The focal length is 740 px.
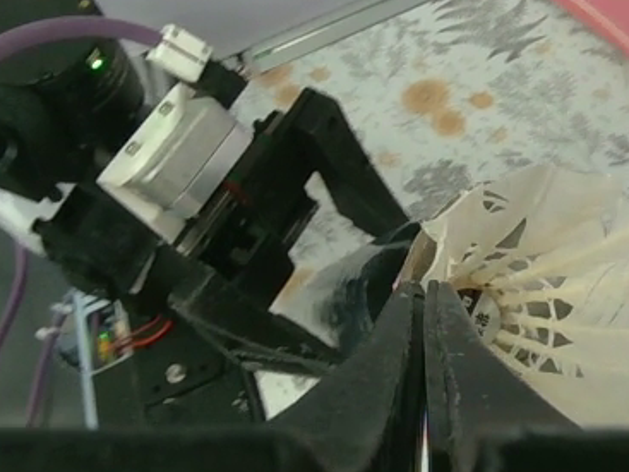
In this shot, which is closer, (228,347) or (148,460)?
(148,460)

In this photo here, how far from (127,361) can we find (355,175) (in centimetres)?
36.0

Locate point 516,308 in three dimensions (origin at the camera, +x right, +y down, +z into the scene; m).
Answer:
(0.047, 0.017, 0.168)

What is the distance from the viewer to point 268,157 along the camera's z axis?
33.9 centimetres

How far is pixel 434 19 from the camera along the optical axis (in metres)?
0.744

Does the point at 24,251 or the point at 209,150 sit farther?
the point at 24,251

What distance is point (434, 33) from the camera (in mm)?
735

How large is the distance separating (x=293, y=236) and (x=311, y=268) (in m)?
0.233

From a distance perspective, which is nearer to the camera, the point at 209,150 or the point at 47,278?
the point at 209,150

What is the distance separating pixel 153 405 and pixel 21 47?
0.366 m

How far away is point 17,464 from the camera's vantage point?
0.118 feet

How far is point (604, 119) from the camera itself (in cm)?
62.0

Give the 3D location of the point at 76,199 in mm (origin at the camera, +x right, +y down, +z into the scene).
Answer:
(-161, -26, 543)

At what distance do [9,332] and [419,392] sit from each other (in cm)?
67.9

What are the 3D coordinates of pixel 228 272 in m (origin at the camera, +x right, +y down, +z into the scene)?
(-0.039, 0.017, 0.370)

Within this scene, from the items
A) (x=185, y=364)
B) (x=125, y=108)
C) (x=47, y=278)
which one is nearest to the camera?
(x=125, y=108)

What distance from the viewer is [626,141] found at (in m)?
0.601

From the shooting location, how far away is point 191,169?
0.283m

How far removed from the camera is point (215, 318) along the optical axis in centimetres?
32.9

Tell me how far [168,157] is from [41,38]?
0.092m

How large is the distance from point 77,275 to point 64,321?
0.156 m

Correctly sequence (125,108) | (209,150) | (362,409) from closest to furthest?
(362,409)
(209,150)
(125,108)

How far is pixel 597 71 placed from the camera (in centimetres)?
64.7
